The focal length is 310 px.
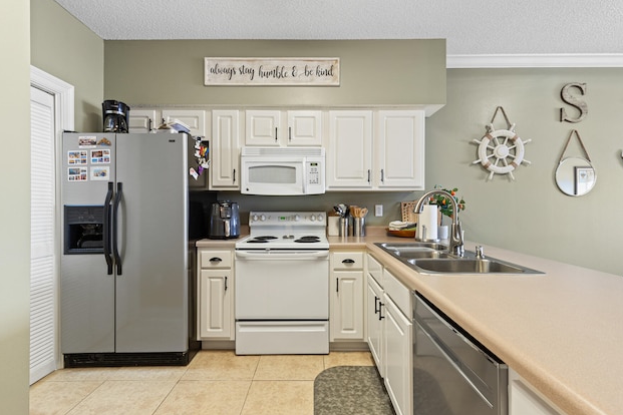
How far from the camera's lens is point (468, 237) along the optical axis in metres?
3.14

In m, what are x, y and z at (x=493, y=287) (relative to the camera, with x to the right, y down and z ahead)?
(0.65, 0.29, 1.12)

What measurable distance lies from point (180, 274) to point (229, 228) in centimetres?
54

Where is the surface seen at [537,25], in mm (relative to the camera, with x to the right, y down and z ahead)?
(1847, -1491, 2535)

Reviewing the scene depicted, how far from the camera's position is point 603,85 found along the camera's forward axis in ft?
10.1

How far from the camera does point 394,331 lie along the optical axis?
1.65 meters

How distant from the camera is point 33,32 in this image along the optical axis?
2.09m

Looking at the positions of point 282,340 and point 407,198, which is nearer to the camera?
point 282,340

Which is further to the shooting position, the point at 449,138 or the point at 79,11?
the point at 449,138

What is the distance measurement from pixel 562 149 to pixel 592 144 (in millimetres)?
294

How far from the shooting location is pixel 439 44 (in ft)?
8.95

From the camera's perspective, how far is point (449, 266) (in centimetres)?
177

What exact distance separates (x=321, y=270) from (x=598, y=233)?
9.30 feet

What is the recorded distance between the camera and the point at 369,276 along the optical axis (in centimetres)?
235

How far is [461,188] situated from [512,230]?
0.65m

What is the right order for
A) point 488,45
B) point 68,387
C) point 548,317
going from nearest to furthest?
point 548,317 → point 68,387 → point 488,45

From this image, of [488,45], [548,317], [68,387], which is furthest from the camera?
[488,45]

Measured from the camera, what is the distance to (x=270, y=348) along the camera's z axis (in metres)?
2.45

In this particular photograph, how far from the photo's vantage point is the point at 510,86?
309cm

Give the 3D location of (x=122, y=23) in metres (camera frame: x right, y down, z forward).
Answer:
(-1.53, -1.50, 2.51)

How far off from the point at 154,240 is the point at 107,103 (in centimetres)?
113

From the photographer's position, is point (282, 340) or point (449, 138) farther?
point (449, 138)

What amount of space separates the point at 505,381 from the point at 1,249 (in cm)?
151
